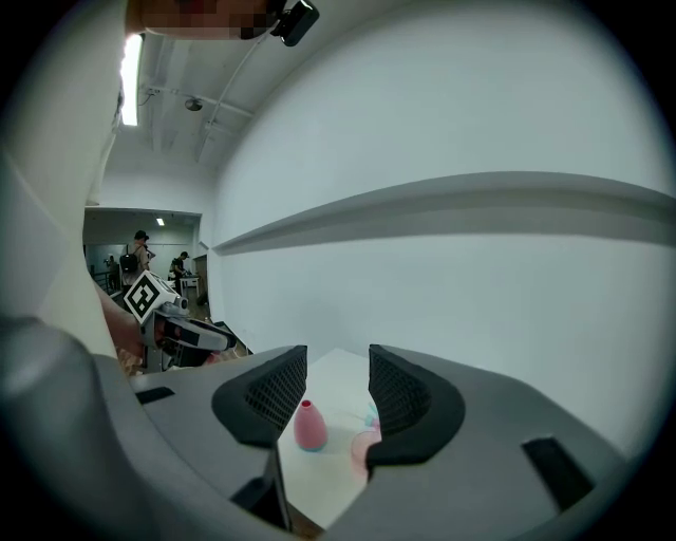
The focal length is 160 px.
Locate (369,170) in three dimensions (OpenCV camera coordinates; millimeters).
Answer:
(135, -375, 560)

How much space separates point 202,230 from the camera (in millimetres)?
2532

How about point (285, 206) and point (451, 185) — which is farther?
point (285, 206)

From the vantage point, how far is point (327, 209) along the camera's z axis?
2.576 ft

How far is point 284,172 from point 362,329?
1.053m

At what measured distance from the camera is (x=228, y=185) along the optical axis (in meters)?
1.859

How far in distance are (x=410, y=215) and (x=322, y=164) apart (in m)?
0.489

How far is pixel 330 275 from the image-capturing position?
906mm

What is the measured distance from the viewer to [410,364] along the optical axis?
0.075 metres

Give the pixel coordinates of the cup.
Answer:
(363,448)

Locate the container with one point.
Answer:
[310,425]

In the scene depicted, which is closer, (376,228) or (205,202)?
(376,228)

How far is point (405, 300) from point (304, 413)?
0.541m

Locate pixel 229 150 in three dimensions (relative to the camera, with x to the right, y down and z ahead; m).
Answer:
(-1.774, -1.978, 2.065)

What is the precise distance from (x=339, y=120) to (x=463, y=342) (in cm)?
114.0

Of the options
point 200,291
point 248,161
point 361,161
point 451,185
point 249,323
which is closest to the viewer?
point 451,185

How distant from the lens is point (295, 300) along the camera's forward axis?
1132 millimetres

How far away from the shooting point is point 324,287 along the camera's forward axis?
0.935 m

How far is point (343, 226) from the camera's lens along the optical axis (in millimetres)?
836
